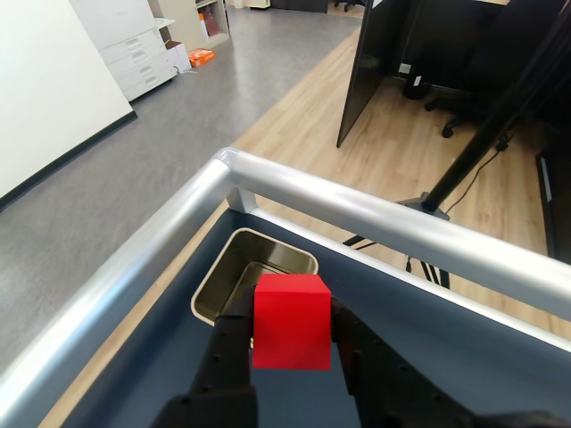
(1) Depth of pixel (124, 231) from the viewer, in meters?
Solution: Measured from the camera, pixel (124, 231) is 1.045 m away.
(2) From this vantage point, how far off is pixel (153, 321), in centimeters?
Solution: Along the camera's viewing axis, pixel (153, 321) is 22.7 cm out.
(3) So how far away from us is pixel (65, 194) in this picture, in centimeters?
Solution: Pixel (65, 194) appears at a camera distance of 115.4 cm.
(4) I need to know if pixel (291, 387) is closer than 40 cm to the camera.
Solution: Yes.
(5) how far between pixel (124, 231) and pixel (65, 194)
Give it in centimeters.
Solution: The distance of pixel (124, 231) from pixel (65, 194) is about 45.1 cm.
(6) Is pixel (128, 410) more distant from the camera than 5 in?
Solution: Yes.
